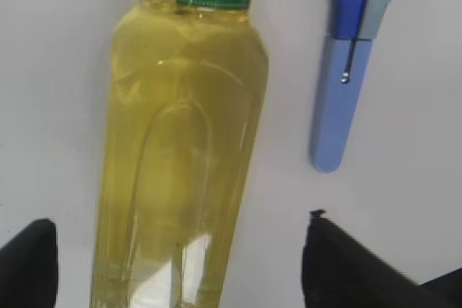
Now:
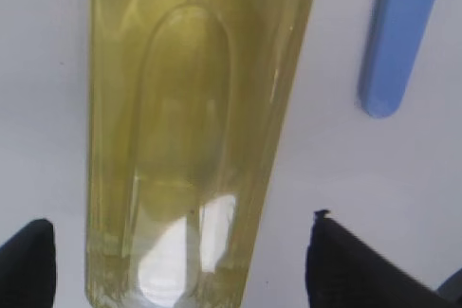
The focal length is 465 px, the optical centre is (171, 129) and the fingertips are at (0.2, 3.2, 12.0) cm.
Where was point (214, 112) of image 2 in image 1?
[195, 173]
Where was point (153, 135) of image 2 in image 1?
[149, 188]
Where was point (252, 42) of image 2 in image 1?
[222, 122]
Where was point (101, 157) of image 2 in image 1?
[110, 203]
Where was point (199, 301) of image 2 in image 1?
out of view
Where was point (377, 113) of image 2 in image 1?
[323, 169]
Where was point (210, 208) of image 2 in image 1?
[191, 243]
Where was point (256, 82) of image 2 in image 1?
[225, 150]
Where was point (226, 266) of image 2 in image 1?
[203, 289]
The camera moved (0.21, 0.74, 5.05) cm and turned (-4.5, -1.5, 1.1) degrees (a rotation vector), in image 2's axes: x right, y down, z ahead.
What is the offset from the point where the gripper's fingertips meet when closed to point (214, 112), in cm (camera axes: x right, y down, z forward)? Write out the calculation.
Match in image 1: (195, 173)
Lens distortion: small
Corrected for the turn = (195, 173) rotated by (4.5, 1.5, -1.1) degrees = (208, 136)
Parallax in y = 136 - 112 = 24 px
Pixels from centre = 136 - 129 = 7 px
Depth = (focal length × move down - pixels from centre × move ahead) / parallax = (465 × 0.74 - 7 × 5.05) / 24 = (344.1 - 35.35) / 24 = 308.75 / 24 = 12.9 cm
Right of the camera = (x - centre x) × depth / focal length = (214 - 171) × 12.9 / 465 = 1.2 cm
Down from the camera = (y - centre y) × depth / focal length = (112 - 129) × 12.9 / 465 = -0.5 cm
From the fingertips = (right, down, depth) - fingertips = (1.2, -0.5, 12.9) - (0.2, 3.2, 12.0) = (1.0, -3.7, 0.9) cm
Between the fingers? no
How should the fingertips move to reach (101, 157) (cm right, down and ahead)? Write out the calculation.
Match in image 1: (110, 203)
Lens distortion: small
Corrected for the turn = (110, 203) rotated by (4.5, 1.5, -1.1) degrees = (124, 167)
Parallax in x = 124 - 101 = 23 px
Pixels from centre = 124 - 171 = -47 px
Depth = (focal length × move right - pixels from centre × move ahead) / parallax = (465 × 0.21 - (-47) × 5.05) / 23 = (97.65 - (-237.35)) / 23 = 335 / 23 = 14.6 cm
Right of the camera = (x - centre x) × depth / focal length = (101 - 171) × 14.6 / 465 = -2.2 cm
Down from the camera = (y - centre y) × depth / focal length = (157 - 129) × 14.6 / 465 = 0.9 cm
From the fingertips = (right, down, depth) - fingertips = (-2.2, 0.9, 14.6) - (0.2, 3.2, 12.0) = (-2.4, -2.3, 2.6) cm
Between the fingers? no
